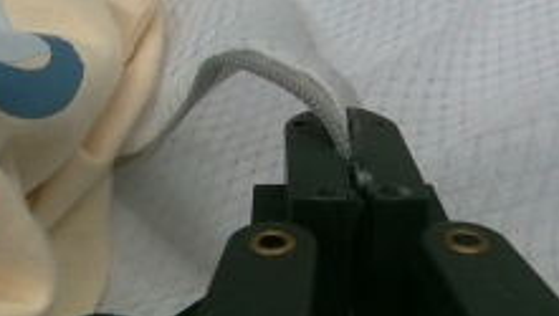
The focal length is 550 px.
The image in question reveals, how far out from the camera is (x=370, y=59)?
20.6cm

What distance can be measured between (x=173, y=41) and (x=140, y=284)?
0.072m

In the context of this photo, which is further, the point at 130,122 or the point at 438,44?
the point at 438,44

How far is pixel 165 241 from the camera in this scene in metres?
0.167

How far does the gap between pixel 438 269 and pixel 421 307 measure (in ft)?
0.039

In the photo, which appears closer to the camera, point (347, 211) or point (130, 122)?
point (347, 211)

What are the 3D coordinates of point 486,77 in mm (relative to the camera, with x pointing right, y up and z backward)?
(75, 29, -194)

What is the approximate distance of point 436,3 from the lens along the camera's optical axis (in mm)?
222

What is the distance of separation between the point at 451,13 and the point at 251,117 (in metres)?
0.100

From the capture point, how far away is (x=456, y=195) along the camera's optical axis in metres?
0.165

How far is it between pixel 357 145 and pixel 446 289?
3.6cm

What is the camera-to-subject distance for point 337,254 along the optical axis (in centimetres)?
8.1

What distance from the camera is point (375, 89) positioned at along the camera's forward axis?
7.72 inches

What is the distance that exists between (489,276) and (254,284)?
2.7cm

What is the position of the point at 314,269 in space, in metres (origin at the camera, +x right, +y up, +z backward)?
(0.004, -0.014, -0.068)

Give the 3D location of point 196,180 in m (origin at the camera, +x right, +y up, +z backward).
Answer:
(-0.025, -0.007, -0.169)

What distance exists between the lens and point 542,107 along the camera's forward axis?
182mm

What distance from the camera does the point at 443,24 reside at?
0.700 ft

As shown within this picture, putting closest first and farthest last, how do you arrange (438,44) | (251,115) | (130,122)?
1. (130,122)
2. (251,115)
3. (438,44)

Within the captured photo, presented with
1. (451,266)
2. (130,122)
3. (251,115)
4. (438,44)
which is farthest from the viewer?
(438,44)

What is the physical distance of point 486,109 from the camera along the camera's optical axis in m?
0.184

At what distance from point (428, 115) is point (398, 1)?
64 millimetres
